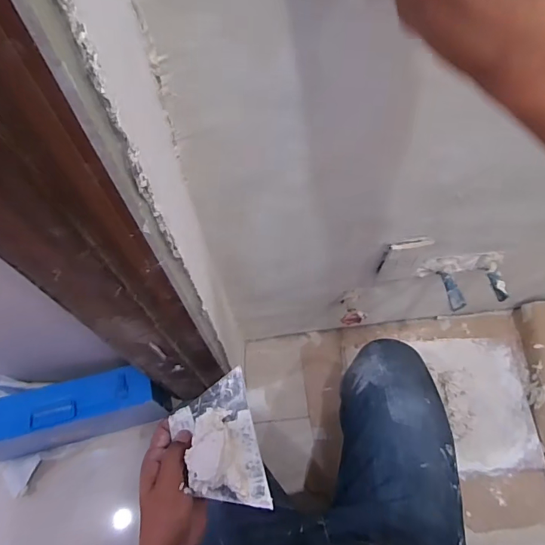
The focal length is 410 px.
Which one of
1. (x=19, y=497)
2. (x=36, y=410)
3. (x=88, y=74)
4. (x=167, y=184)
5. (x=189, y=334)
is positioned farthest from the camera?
(x=19, y=497)

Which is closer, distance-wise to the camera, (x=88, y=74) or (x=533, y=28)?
(x=88, y=74)

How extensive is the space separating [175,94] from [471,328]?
0.94 m

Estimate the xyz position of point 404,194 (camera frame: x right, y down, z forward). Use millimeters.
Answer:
(177, -105, 548)

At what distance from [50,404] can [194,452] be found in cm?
50.6

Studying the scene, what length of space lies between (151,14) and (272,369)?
871 millimetres

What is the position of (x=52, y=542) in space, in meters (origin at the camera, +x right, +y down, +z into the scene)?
(-0.475, 0.583, 0.891)

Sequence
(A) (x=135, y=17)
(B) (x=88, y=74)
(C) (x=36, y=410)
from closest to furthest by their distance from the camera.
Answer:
(B) (x=88, y=74) < (A) (x=135, y=17) < (C) (x=36, y=410)

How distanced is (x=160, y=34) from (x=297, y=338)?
2.749ft

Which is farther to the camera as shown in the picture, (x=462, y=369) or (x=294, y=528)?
(x=462, y=369)

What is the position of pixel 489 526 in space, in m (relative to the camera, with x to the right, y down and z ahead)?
(0.443, 0.516, 0.842)

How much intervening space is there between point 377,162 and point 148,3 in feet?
0.98

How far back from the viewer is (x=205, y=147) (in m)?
0.43

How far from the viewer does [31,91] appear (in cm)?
20.5

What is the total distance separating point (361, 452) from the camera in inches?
26.07

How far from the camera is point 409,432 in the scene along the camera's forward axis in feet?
2.10

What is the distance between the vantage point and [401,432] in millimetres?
640

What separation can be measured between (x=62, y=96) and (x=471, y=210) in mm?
580

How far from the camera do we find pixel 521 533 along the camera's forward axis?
2.561 feet

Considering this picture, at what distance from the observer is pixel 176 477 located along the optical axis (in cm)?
42.3

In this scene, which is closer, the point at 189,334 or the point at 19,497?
the point at 189,334

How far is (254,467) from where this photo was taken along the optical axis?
1.417 ft

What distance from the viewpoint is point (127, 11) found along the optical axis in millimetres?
290
